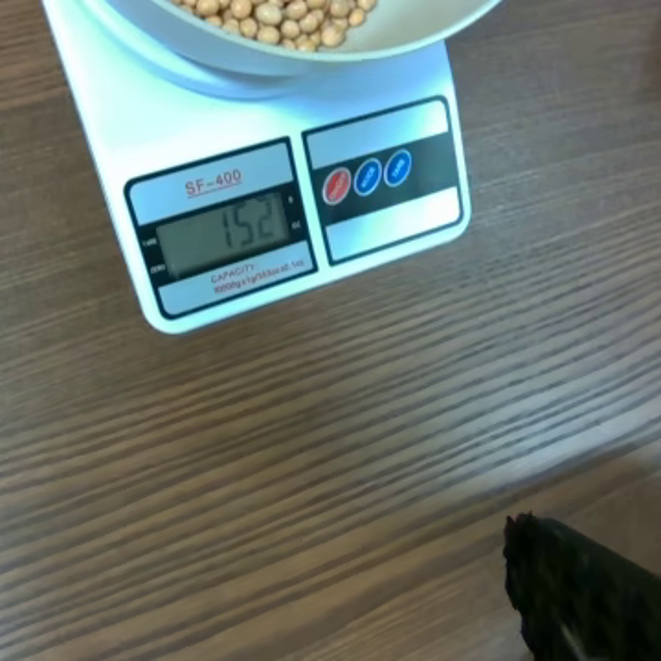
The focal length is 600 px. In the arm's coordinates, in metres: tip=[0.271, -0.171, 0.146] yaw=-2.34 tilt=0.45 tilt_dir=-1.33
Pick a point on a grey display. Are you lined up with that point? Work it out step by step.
Grey display: pixel (221, 228)
Spot straight below the gripper: (148, 383)
Gap right in the picture: about 0.026 m
Gap up in the picture: about 0.063 m
Picture right, in the arm's axes = (cos(yaw), sin(yaw)) = (cos(-2.34), sin(-2.34)) = (-0.696, -0.718)
Picture up, in the arm's axes = (-sin(yaw), cos(yaw)) = (0.718, -0.696)
Move = gap right * picture right + gap up * picture up = 0.026 * (-0.696, -0.718) + 0.063 * (0.718, -0.696) = (0.027, -0.063) m
Target = tip + move = (0.271, -0.171) + (0.027, -0.063) = (0.298, -0.234) m
Distance to move = sqrt(0.027^2 + (-0.063)^2) = 0.069 m
Lined up (within 0.02 m)? 0.069 >= 0.02, so no
